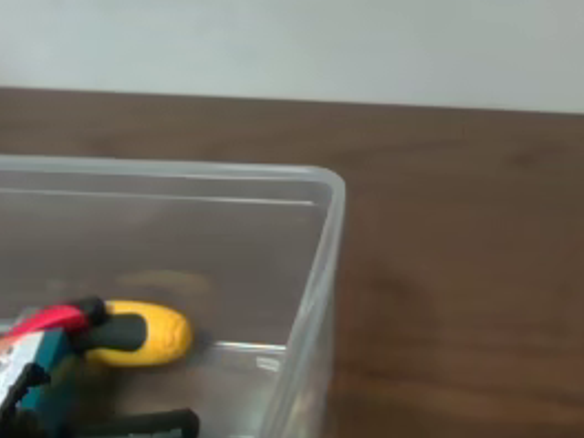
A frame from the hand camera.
the spot at column 164, row 352 / the container at column 321, row 286 distance (centimetres) = 12.0
the container at column 321, row 286 depth estimate (centimetres) = 25.2
viewer distance to the spot at column 538, row 326 (centimetres) = 35.8
closer one (the spot at column 498, row 228, the spot at column 98, row 58) = spot at column 498, row 228
estimated depth of the spot at column 220, row 368 (centimetres) = 35.5
viewer distance to the spot at column 164, row 352 (centimetres) = 34.3
closer: the spot at column 483, row 401 or the spot at column 383, row 222 = spot at column 483, row 401
